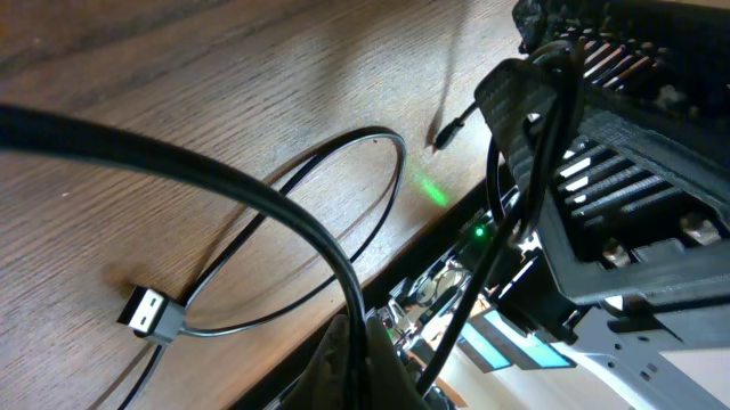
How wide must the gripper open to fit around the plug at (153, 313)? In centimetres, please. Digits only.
1.6
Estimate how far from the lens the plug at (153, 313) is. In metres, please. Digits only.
0.122
